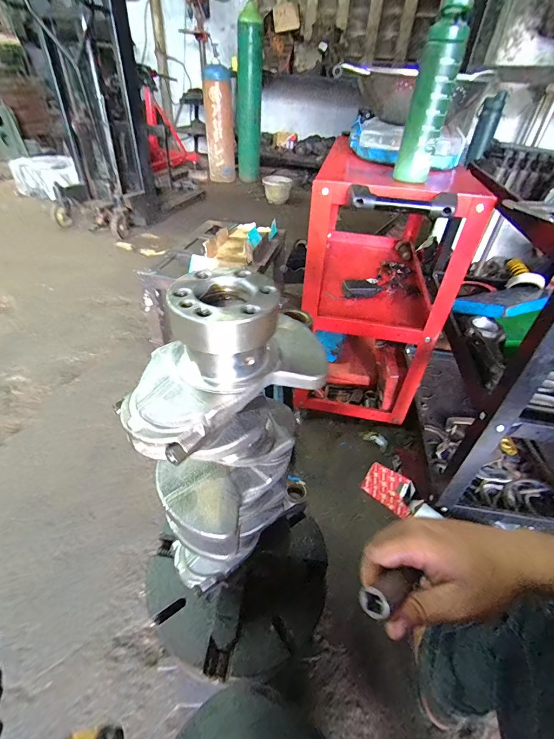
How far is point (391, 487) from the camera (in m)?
0.904
